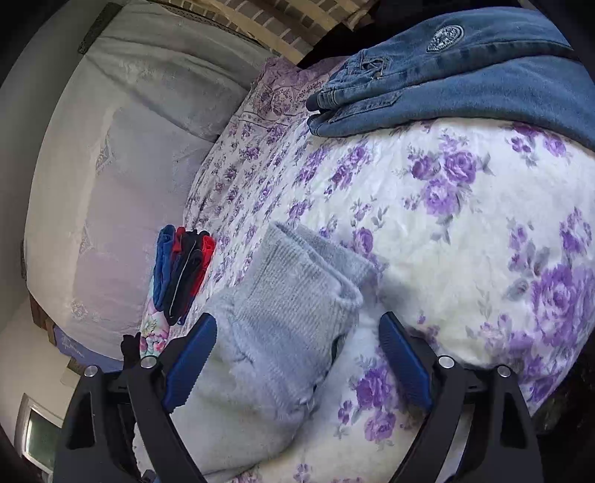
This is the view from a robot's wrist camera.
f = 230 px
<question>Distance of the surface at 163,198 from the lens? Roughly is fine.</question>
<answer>Approximately 84 centimetres</answer>
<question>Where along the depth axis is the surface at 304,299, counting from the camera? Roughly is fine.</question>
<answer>Approximately 12 centimetres</answer>
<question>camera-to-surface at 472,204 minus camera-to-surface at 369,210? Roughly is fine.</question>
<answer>Approximately -6 centimetres</answer>
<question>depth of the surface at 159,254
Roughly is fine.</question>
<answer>Approximately 55 centimetres</answer>
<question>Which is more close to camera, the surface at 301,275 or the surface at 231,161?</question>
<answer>The surface at 301,275</answer>
